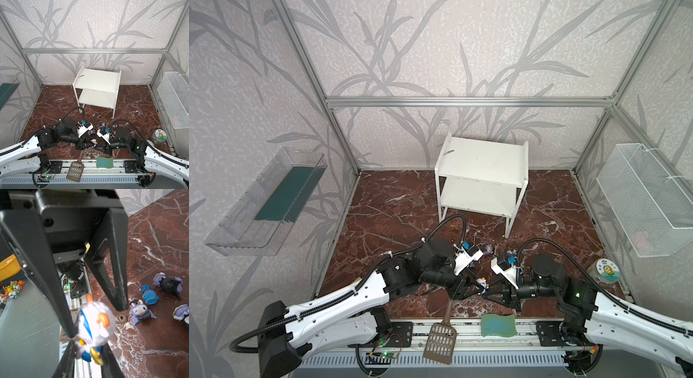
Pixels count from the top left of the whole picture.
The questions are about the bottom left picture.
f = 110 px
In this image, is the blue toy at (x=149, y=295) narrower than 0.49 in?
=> no
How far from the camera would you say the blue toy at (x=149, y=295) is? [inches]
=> 9.9 in from the camera.
